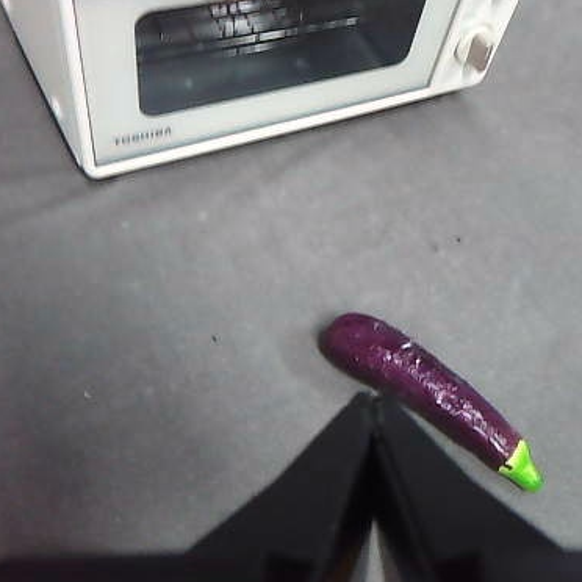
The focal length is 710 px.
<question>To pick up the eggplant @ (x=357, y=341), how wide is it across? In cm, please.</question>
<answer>About 3.4 cm</answer>
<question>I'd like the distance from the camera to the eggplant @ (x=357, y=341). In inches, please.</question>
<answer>About 18.4 in</answer>
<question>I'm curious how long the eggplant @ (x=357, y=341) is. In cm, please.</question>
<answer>About 15.4 cm</answer>
